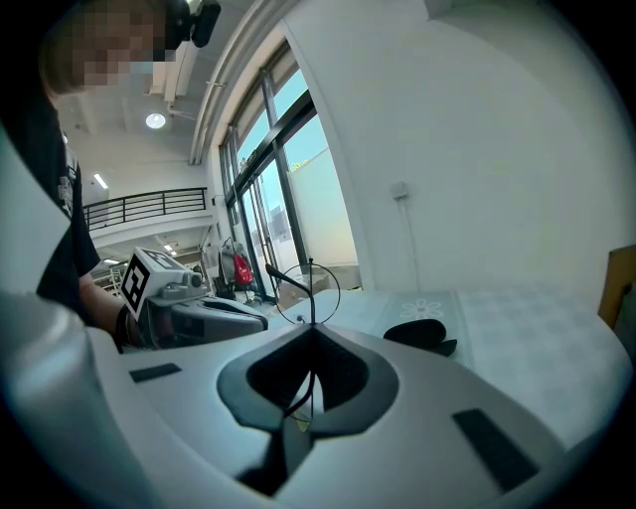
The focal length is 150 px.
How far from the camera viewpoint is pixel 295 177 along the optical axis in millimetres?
1688

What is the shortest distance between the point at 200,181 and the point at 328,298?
4.79 meters

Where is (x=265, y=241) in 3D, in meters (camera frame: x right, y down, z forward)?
(-0.835, -0.172, 2.350)

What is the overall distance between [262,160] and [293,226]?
1155 mm

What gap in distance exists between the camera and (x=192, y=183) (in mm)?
3201

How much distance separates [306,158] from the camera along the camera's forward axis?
1521 mm

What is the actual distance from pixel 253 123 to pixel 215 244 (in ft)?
10.35

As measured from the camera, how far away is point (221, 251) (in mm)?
2640

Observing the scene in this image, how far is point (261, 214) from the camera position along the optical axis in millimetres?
2297

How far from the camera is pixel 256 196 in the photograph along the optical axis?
89.79 inches

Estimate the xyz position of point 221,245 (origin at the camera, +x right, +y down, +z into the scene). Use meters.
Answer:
(-2.370, -0.164, 3.321)

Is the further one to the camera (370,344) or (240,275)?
(240,275)

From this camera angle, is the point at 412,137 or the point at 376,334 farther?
the point at 412,137

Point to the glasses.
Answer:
(310, 293)

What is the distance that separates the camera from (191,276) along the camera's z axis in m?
0.16

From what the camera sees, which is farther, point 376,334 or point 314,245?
point 314,245

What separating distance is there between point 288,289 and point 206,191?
4.08 m

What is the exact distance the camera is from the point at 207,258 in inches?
147.22
